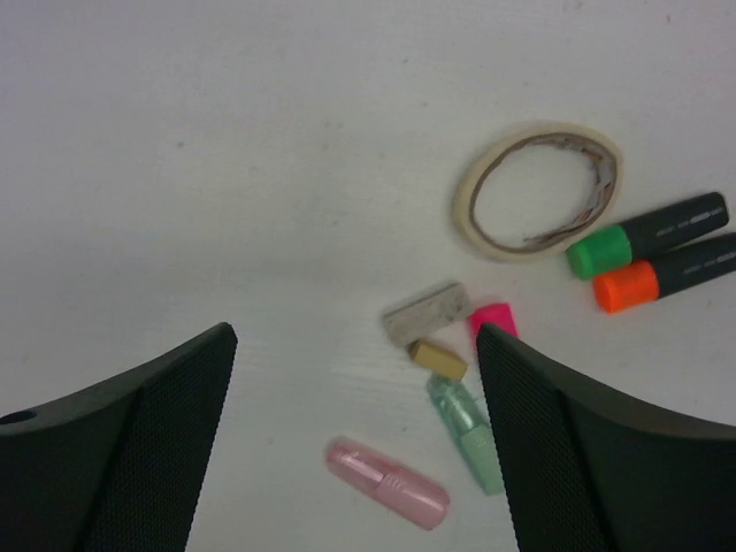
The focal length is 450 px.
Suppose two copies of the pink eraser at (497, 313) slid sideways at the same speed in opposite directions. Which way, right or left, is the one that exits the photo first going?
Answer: right
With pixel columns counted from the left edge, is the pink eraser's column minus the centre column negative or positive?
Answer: positive
